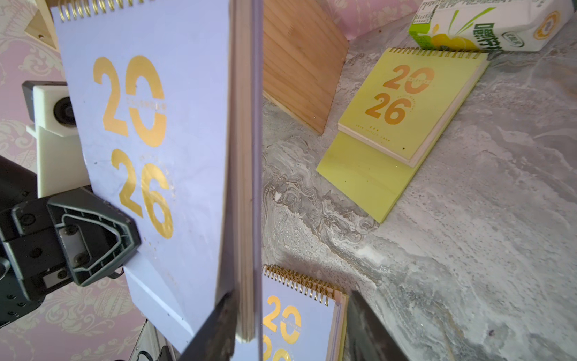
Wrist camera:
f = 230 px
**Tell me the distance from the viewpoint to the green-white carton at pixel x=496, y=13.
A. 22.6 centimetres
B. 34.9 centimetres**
A

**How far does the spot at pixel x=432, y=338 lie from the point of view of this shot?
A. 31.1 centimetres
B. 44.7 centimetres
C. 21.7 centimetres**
C

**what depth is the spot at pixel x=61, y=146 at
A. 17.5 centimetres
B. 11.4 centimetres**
A

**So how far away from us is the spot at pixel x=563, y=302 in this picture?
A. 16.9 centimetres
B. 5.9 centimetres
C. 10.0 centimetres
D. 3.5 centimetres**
A

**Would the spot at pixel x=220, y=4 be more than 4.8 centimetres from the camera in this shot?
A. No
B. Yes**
B

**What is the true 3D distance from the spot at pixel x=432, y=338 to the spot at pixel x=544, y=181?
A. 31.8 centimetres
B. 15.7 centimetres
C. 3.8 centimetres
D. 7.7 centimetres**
B

